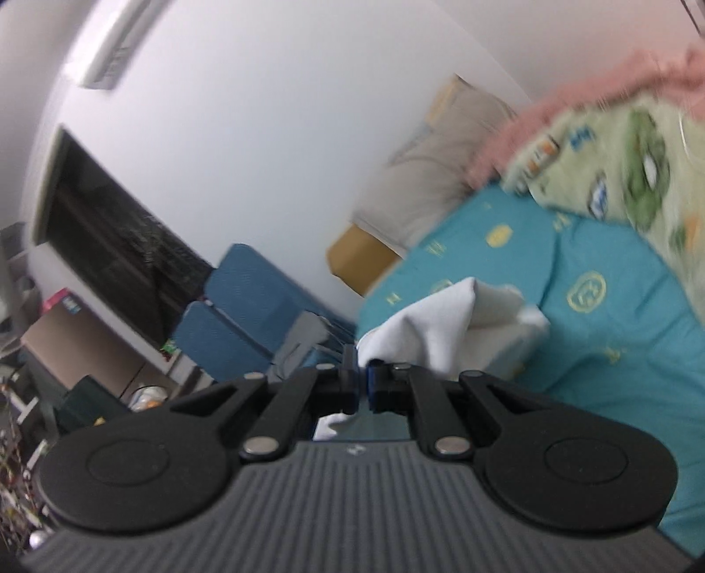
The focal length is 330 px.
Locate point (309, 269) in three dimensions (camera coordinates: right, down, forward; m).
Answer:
(-0.219, -0.023, 1.484)

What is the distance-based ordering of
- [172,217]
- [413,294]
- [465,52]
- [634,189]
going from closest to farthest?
[634,189], [413,294], [465,52], [172,217]

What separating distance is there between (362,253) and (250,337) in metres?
0.788

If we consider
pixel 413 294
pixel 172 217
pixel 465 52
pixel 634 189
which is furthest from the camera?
pixel 172 217

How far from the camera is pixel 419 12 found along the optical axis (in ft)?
3.226

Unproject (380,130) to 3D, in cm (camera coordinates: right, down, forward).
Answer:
(8.9, -56.6, 120.6)

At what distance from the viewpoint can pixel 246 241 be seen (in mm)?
1445

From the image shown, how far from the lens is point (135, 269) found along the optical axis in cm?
163.7

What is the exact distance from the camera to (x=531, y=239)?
64.3cm

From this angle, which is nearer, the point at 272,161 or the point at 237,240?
the point at 272,161

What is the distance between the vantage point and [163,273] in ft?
5.431

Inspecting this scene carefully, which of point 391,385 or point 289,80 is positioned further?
point 289,80

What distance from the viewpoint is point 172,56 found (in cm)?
106.8

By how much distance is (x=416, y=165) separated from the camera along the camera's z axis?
1.071 meters

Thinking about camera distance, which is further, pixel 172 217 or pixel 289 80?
pixel 172 217

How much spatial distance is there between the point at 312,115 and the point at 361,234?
521mm

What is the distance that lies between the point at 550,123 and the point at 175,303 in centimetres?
195.1

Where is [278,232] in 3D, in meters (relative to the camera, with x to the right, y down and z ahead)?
(-0.352, -0.184, 1.416)

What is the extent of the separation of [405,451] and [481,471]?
1.5cm

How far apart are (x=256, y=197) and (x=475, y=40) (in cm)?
115.2

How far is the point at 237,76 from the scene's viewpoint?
1.127 metres

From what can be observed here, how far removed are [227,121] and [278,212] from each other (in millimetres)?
467

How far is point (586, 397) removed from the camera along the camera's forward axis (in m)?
0.324
